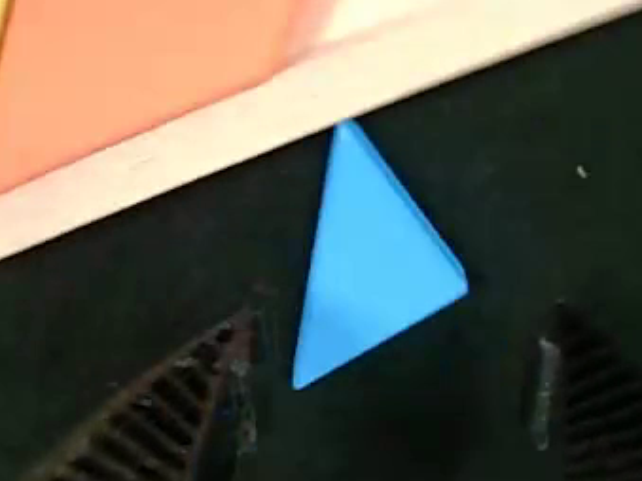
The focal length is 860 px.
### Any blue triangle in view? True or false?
true

